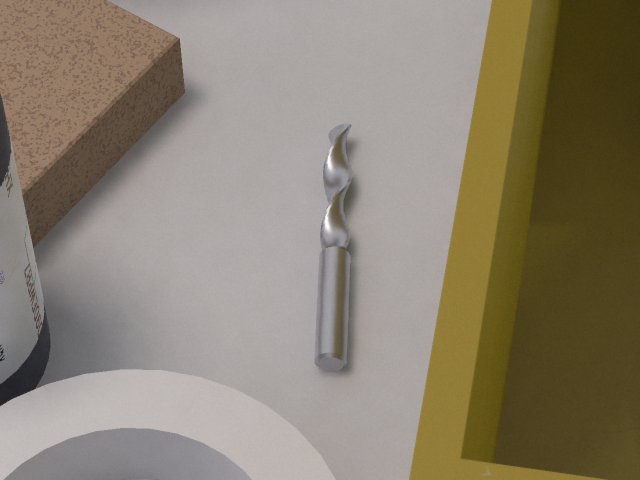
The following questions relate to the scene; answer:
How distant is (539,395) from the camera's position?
53.1 cm

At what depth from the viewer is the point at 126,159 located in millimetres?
585

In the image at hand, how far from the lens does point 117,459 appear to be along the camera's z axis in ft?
1.68

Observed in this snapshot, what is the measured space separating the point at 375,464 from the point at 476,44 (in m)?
0.15

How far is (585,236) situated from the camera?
0.56m

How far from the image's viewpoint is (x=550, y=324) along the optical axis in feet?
1.79

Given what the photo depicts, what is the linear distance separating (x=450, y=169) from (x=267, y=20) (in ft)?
0.26

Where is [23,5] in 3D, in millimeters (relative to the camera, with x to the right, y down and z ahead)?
(-85, -67, 588)

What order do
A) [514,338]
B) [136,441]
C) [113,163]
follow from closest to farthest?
[136,441]
[514,338]
[113,163]

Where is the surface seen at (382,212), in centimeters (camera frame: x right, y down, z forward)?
(1.7, -0.8, 57.2)

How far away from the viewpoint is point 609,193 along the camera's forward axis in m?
0.57

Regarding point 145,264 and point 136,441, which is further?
point 145,264

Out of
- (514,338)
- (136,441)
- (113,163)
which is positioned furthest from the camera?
(113,163)

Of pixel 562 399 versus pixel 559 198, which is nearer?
pixel 562 399

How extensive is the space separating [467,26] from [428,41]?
0.043ft

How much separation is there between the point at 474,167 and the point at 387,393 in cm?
24.4

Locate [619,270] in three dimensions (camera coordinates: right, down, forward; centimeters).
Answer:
(8.1, 0.8, 55.5)

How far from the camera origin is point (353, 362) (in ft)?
1.78

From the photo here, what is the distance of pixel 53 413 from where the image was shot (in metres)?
0.51

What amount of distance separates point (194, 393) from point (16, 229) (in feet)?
0.20

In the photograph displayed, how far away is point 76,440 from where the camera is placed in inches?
19.77

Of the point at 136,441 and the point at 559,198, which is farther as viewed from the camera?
the point at 559,198

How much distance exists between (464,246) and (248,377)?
0.840ft
